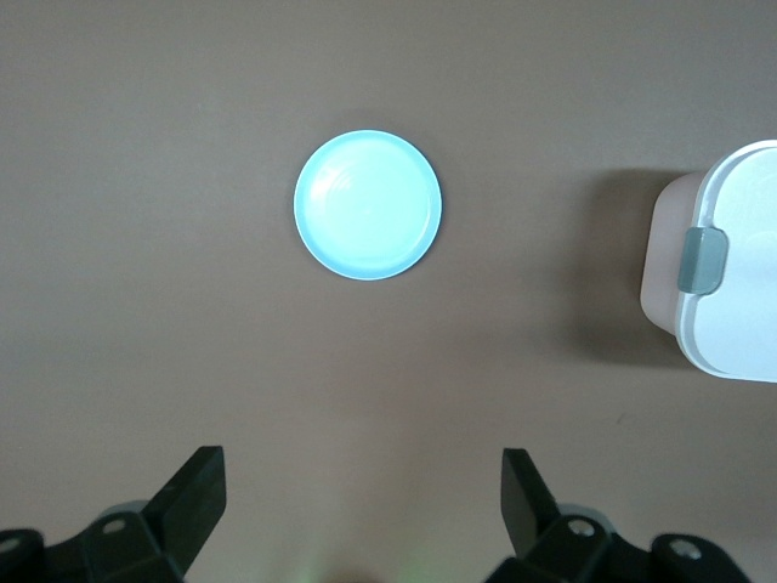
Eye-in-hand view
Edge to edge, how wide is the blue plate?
18 centimeters
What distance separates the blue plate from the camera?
60 centimeters
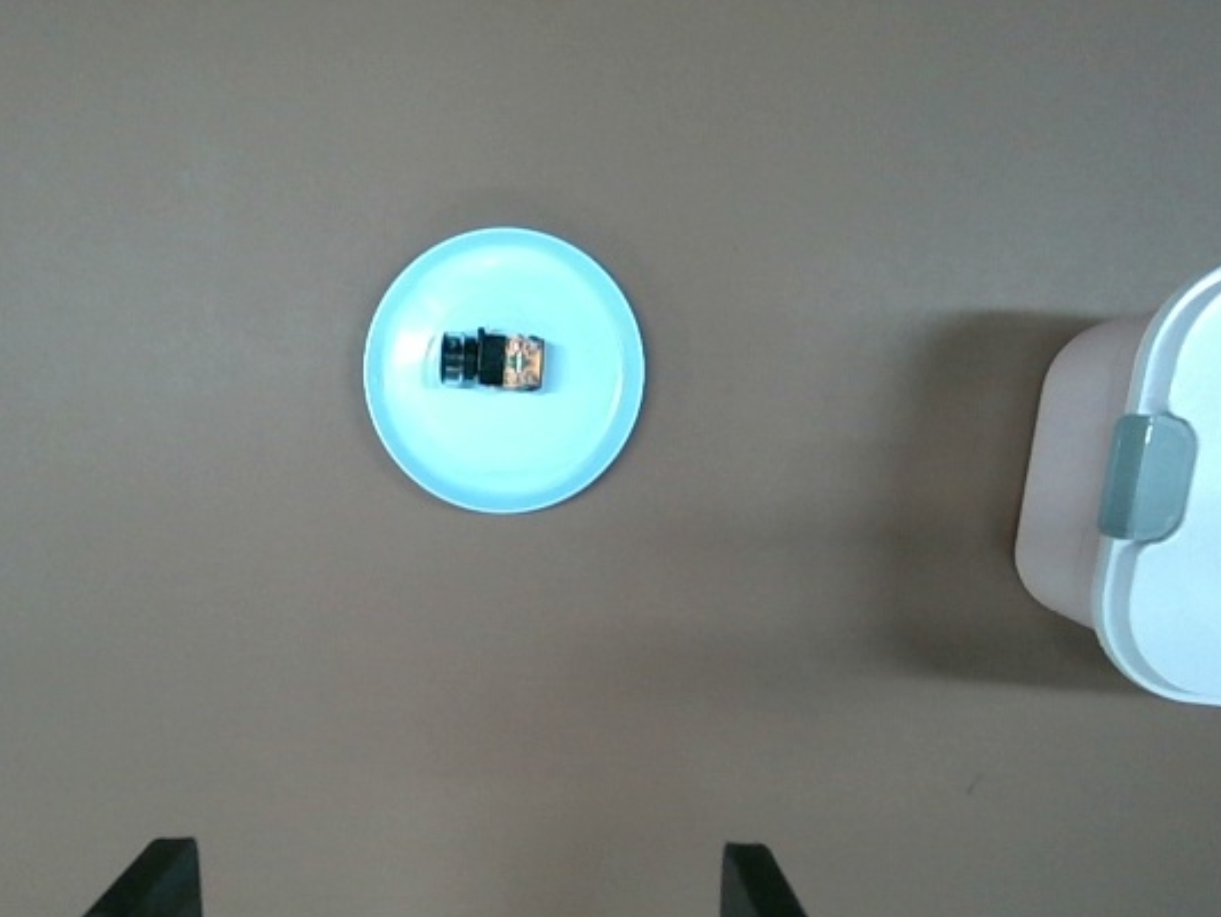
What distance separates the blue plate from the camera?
61 centimeters
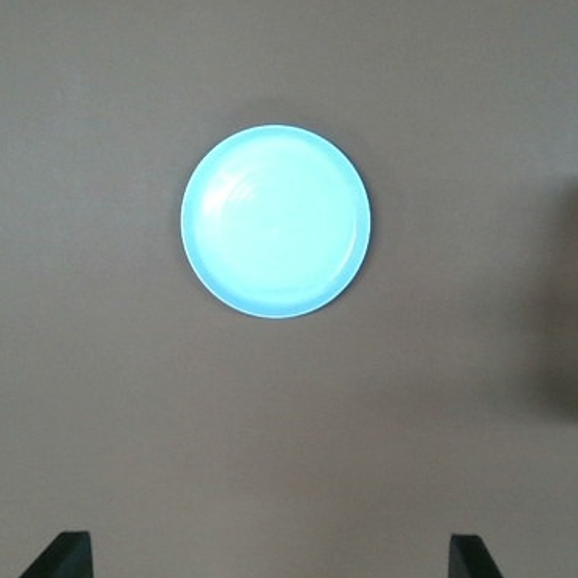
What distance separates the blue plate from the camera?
60 centimeters
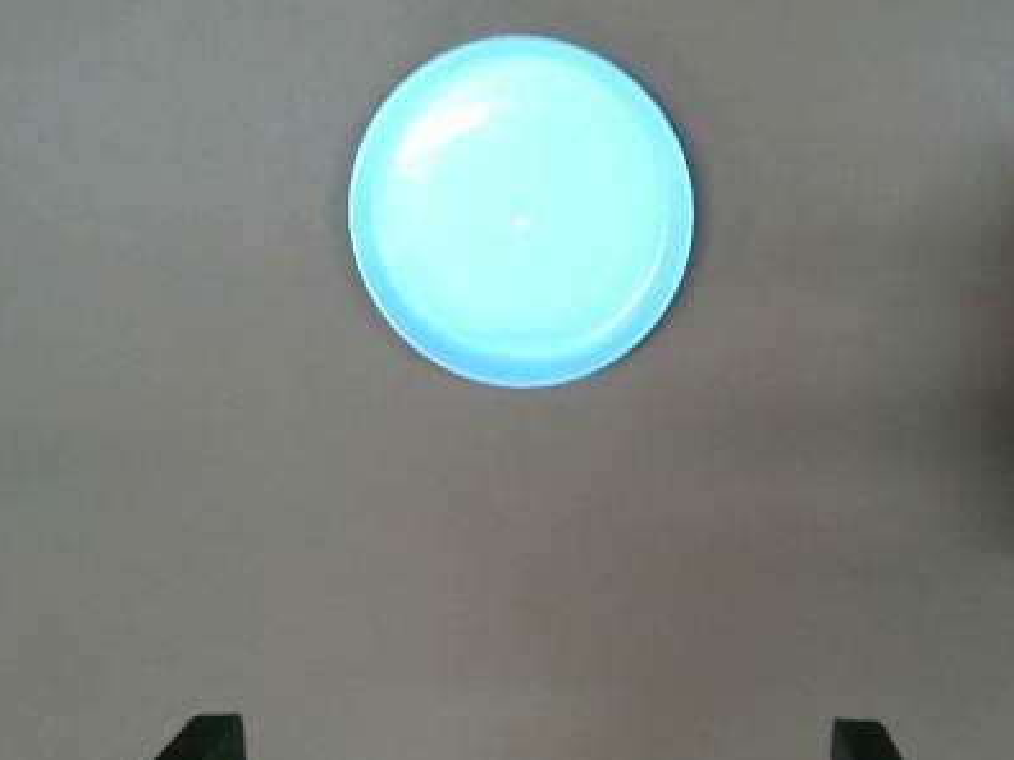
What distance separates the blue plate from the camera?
55 centimeters
